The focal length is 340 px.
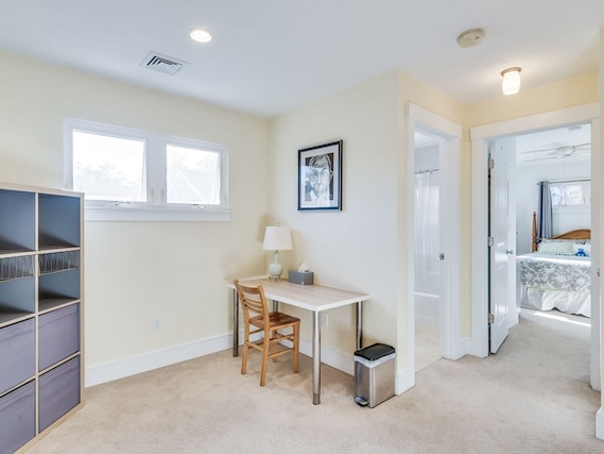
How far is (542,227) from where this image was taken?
250 inches

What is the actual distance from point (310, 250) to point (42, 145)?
7.33ft

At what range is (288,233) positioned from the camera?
10.6 feet

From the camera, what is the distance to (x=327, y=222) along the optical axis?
3020 millimetres

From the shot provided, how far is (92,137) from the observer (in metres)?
2.57

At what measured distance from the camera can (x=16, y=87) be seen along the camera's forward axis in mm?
2207

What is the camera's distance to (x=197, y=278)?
10.2 ft

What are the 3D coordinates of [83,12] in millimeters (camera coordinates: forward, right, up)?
(1753, -1164, 1140)

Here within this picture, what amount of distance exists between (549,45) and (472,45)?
50 cm

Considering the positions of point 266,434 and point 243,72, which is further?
point 243,72

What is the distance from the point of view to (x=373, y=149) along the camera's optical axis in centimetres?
263

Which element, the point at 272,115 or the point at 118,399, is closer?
the point at 118,399

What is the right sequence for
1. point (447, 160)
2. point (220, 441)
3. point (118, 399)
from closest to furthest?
point (220, 441) < point (118, 399) < point (447, 160)

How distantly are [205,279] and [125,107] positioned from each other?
1.62m

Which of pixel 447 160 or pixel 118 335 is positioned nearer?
pixel 118 335

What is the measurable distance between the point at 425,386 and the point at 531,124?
226 cm

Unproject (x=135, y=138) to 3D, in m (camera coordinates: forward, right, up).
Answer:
(2.77, -1.40, 0.74)

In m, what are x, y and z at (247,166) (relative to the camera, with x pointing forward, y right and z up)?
(3.50, -0.57, 0.63)

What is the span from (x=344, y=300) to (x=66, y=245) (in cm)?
195

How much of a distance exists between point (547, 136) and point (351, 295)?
3.76 m

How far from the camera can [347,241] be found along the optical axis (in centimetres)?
284

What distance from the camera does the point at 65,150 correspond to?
7.86ft

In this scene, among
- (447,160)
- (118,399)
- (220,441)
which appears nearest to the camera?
(220,441)
